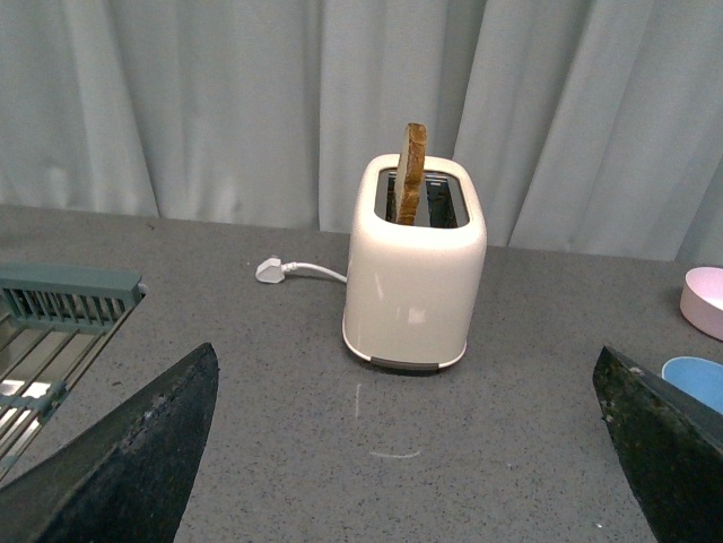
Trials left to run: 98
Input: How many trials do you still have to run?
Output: I have 98 trials left to run.
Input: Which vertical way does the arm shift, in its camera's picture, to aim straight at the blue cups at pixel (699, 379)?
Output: Down
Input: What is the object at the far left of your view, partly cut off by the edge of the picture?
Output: It's a grey-green rack with a slotted end and long bars.
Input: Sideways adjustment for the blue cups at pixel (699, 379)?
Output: Right 0.294 metres
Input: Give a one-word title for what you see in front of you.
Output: Toaster
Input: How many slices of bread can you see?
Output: Just one slice.
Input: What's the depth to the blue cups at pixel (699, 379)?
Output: 0.399 metres
